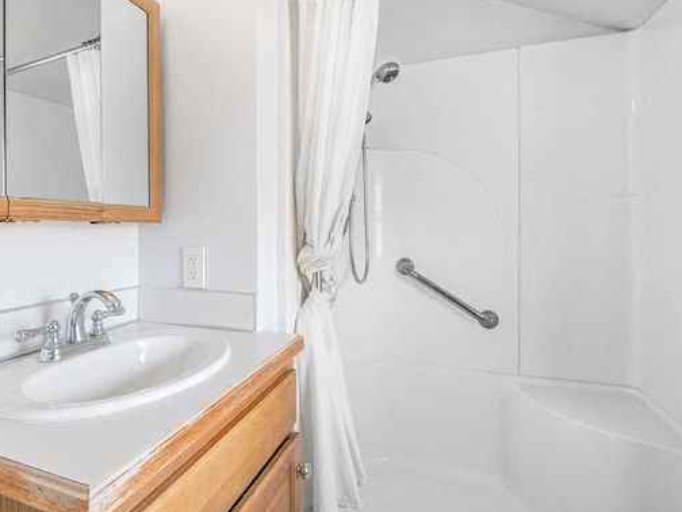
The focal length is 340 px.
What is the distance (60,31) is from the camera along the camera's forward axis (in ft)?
2.51

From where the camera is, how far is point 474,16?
152cm

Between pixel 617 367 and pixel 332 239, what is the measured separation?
129 centimetres

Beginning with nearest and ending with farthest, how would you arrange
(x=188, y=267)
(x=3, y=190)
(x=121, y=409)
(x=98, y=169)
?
(x=121, y=409)
(x=3, y=190)
(x=98, y=169)
(x=188, y=267)

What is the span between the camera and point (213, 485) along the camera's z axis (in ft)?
1.87

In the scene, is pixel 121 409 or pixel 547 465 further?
pixel 547 465

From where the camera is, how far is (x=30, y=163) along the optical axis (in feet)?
2.31

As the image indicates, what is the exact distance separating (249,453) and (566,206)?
1518mm

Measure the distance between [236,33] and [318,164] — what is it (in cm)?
45

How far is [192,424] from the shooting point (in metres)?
0.52

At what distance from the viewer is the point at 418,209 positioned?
5.36 feet

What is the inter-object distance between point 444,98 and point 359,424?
1.56m

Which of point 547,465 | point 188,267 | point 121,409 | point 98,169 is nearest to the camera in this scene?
point 121,409

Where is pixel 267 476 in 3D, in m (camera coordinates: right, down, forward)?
(-0.16, 0.47, 0.74)

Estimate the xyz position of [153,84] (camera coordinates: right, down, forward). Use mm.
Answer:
(-568, -518, 979)

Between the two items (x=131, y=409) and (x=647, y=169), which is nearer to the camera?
(x=131, y=409)

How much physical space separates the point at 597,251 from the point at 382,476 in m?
1.33

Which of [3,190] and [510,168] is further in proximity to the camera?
[510,168]

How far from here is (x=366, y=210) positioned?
165 centimetres

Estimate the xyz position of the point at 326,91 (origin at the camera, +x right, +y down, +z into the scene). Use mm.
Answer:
(-49, -520, 1063)

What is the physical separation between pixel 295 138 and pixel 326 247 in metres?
0.39

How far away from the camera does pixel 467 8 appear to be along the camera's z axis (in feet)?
4.96

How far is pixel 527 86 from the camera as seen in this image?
4.94ft
